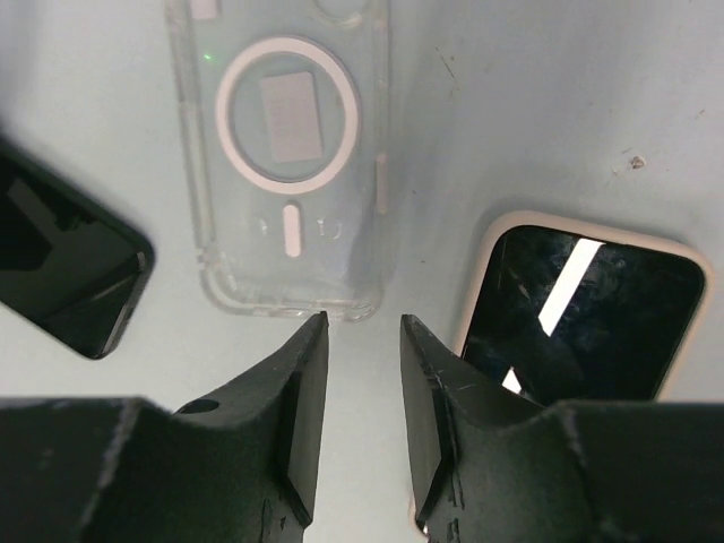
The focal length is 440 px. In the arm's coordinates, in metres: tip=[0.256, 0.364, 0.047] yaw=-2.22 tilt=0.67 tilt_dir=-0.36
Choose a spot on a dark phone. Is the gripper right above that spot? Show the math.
Dark phone: at (76, 265)
Where the gripper would land: (380, 297)
Error right in the image ≈ -0.136 m
Error up in the image ≈ 0.010 m
Image right, in the arm's axes = (cos(yaw), sin(yaw)) = (cos(-2.22), sin(-2.22)) = (-0.605, -0.797)
Image up, in the arm's axes = (-sin(yaw), cos(yaw)) = (0.797, -0.605)
Move = error right · image right + error up · image up = -0.136 · (-0.605, -0.797) + 0.010 · (0.797, -0.605) = (0.090, 0.102) m
Goal = tip + move = (0.256, 0.364) + (0.090, 0.102) = (0.346, 0.466) m
Distance to move = √(0.090² + 0.102²) = 0.136 m
Lined up (within 0.02 m)? 0.136 ≥ 0.02, so no
